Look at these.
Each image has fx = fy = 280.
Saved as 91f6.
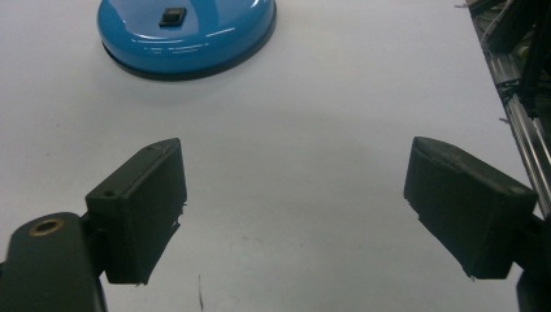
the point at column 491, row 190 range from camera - 6.7 centimeters
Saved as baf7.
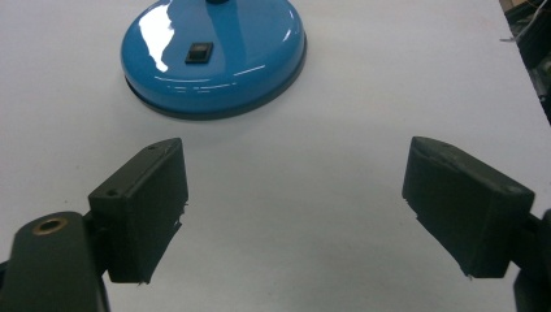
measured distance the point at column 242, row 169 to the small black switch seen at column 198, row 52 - 8.5 centimeters
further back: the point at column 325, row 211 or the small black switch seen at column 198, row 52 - the small black switch seen at column 198, row 52
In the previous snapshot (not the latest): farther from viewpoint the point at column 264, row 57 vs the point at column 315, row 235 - the point at column 264, row 57
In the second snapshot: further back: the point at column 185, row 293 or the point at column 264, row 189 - the point at column 264, row 189
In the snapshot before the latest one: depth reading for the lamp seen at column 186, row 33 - 19.3 centimeters
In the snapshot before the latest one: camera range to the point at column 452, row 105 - 17.9 centimeters
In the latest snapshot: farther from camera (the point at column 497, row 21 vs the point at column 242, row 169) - the point at column 497, row 21
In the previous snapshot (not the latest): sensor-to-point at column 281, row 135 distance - 17.3 centimeters
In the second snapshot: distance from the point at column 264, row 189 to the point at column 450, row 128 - 12.3 centimeters
